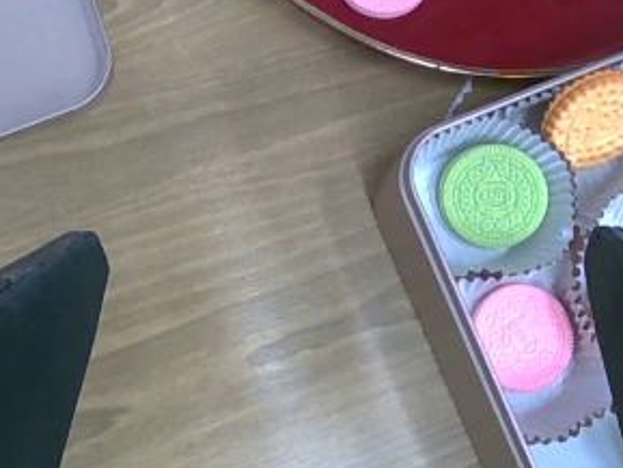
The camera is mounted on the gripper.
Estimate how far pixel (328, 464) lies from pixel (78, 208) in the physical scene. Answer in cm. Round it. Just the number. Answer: 14
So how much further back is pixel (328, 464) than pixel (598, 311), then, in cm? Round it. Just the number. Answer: 20
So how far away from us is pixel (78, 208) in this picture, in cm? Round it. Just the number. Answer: 35
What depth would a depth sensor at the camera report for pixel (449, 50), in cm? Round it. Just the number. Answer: 37
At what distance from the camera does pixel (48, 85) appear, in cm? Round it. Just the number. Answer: 35
